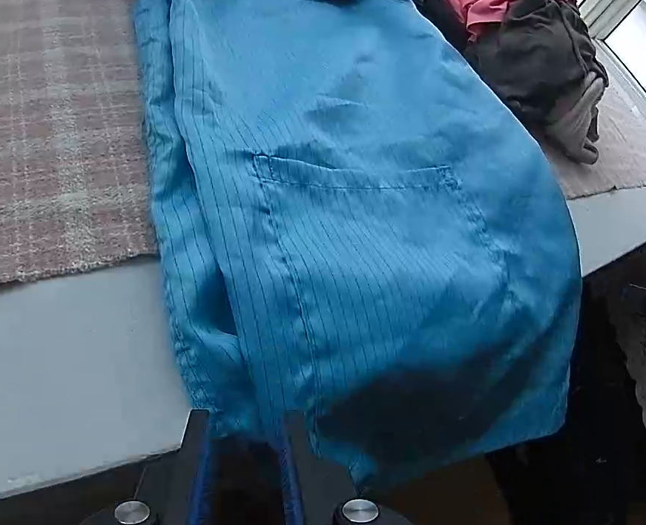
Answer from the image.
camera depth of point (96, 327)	15.1 cm
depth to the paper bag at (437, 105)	can't see any paper bag
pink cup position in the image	no pink cup visible
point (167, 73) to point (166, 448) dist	17.8 cm
